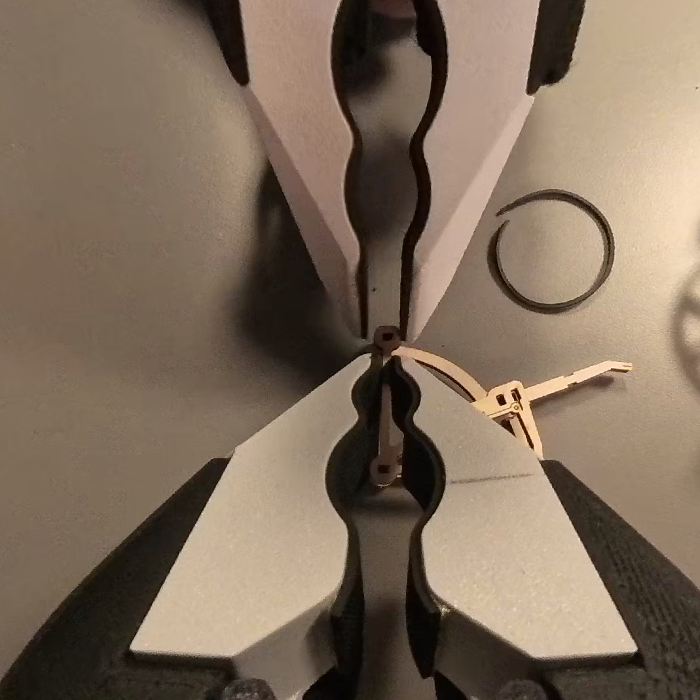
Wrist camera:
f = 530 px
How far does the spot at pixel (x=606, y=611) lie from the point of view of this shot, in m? roughly 0.063 m
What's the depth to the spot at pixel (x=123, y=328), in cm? roughly 16.4 cm
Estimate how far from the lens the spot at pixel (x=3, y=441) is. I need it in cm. roughly 15.3 cm
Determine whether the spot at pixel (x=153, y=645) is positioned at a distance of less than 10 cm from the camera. yes
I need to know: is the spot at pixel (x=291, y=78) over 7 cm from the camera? yes
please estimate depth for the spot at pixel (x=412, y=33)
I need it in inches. roughly 8.0 in
